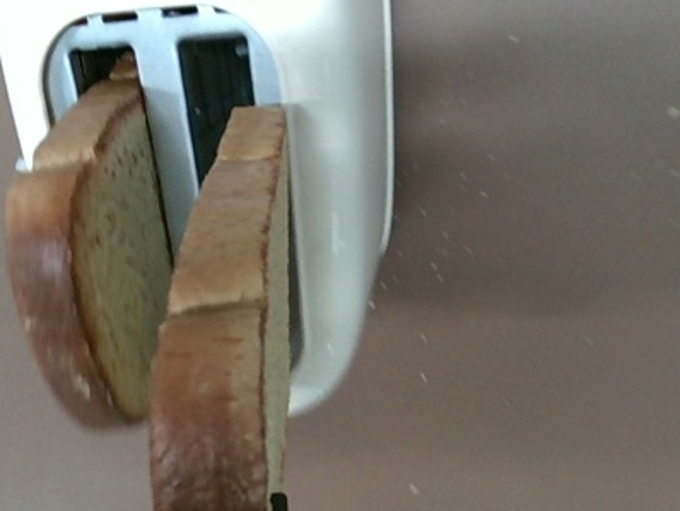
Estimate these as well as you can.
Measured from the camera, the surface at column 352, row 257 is 25 cm away.
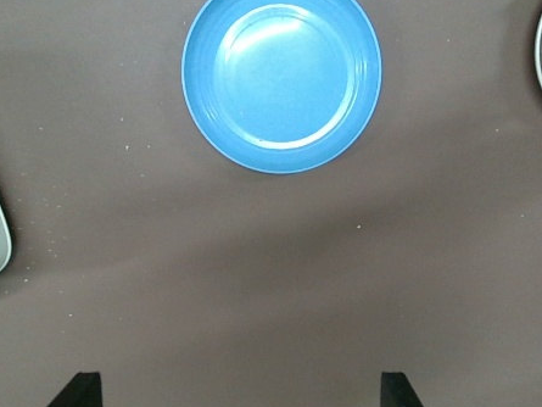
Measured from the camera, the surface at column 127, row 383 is 58 cm away.
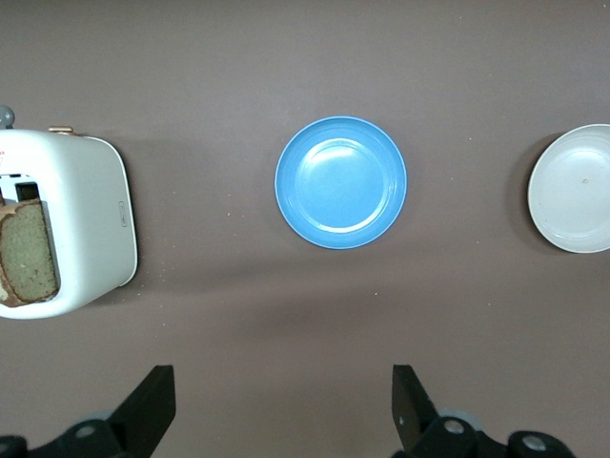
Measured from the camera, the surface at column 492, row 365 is 63 cm away.
